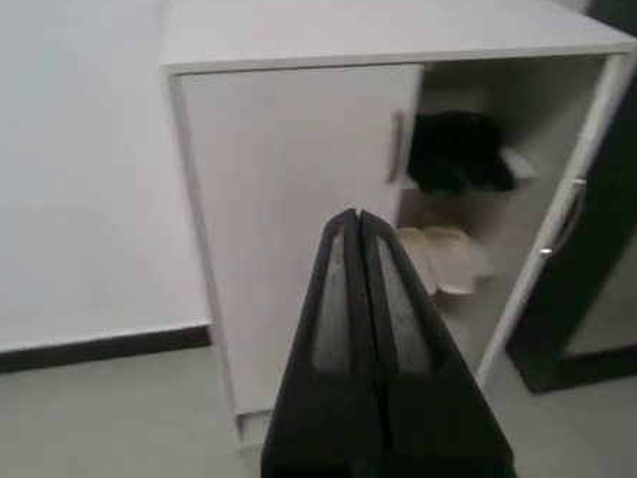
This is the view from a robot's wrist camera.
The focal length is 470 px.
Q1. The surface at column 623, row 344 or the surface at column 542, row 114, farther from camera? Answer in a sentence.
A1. The more distant is the surface at column 623, row 344.

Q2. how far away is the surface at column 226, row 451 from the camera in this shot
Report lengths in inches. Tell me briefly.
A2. Looks like 35.7 inches.

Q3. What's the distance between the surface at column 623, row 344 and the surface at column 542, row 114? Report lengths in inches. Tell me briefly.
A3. Looks like 22.4 inches.

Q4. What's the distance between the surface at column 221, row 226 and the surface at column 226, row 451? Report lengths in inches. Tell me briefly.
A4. Somewhere around 22.5 inches.

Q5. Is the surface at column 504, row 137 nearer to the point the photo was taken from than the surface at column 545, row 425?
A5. yep

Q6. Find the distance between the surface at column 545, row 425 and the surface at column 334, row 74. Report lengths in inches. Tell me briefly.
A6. Straight line: 34.9 inches.

